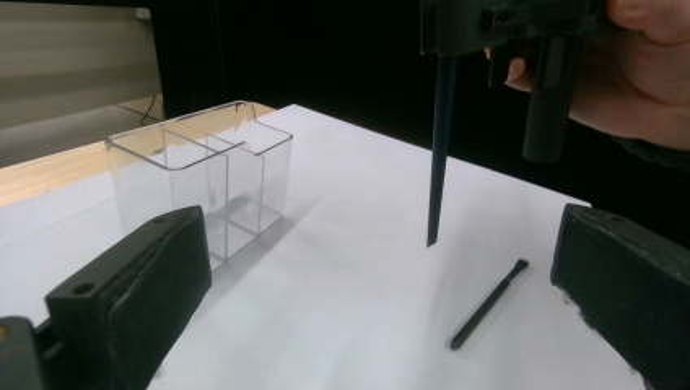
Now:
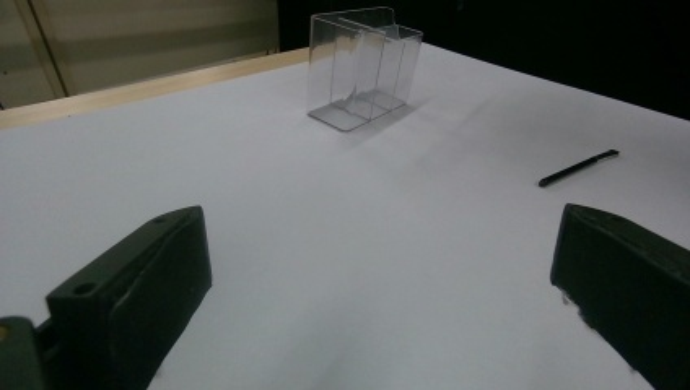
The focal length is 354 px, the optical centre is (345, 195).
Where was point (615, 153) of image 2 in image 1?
[526, 265]
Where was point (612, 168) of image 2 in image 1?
[527, 288]
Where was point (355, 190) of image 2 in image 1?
out of view
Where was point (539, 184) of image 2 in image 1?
[451, 346]
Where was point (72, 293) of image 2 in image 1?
on the gripper
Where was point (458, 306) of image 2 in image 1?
out of view
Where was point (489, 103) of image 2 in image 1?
[385, 200]
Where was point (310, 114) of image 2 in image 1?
hidden
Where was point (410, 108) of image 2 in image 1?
[288, 223]
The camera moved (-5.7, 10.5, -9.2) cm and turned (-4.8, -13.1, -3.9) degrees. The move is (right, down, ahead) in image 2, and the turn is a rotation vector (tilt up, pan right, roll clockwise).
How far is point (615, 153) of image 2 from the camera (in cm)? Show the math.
In image 1: (526, 265)
Lens distortion: small
Without the rotation = (526, 265) rotated by (4.8, 13.1, 3.9) degrees = (634, 260)
Parallax in y = 260 - 153 = 107 px
Pixels from centre = 260 - 195 = 65 px
Depth = (focal length * move down - pixels from centre * move ahead) / parallax = (354 * 10.5 - 65 * (-9.2)) / 107 = (3717 - (-598)) / 107 = 4315 / 107 = 40.3 cm
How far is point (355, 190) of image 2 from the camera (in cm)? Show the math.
In image 1: out of view, so can't triangulate
Depth by eye ≈ 29.0 cm
